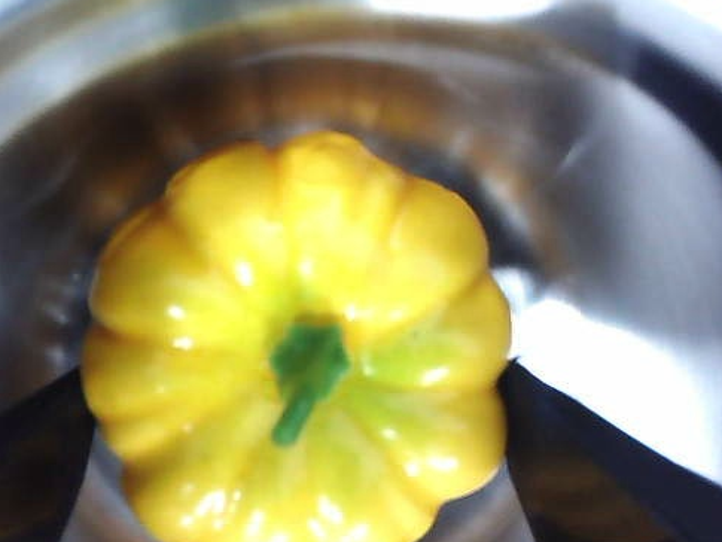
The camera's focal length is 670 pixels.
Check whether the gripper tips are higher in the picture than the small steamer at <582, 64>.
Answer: No.
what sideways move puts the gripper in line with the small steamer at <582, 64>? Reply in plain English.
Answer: The off-center distance of the small steamer at <582, 64> from the gripper centerline is 5.0 cm right.
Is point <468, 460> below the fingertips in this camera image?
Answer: Yes.
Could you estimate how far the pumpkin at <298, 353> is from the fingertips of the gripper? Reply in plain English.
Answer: The pumpkin at <298, 353> sits 2.6 cm from the gripper's fingertips.
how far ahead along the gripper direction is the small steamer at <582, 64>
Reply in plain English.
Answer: Projected onto the approach axis, the distance from the fingertips to the small steamer at <582, 64> comes to 1.8 cm.
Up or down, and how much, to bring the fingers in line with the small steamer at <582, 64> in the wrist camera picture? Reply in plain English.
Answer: Looking through the wrist camera, the vertical separation between the gripper's forward line and the small steamer at <582, 64> is 5.5 cm up.
